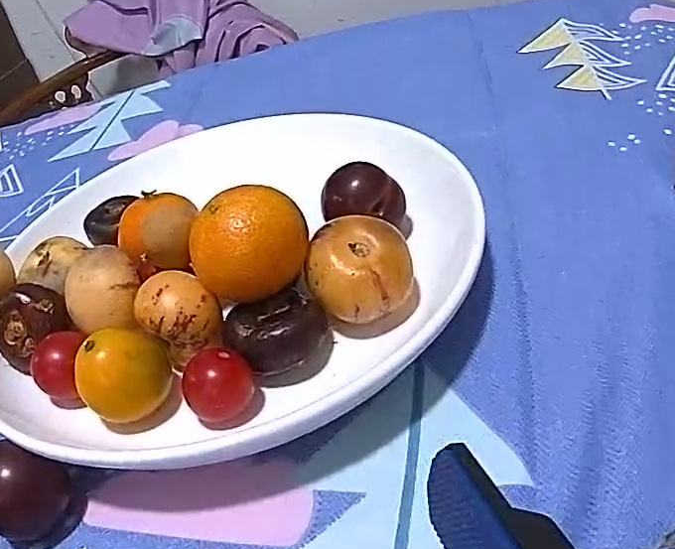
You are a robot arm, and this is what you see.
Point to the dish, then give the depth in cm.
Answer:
(x=436, y=175), 30.0 cm
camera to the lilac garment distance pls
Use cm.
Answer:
about 103.8 cm
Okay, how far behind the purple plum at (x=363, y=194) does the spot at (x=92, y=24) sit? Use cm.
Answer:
about 79.5 cm
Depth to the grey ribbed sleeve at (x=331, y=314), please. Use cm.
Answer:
no grey ribbed sleeve in this image
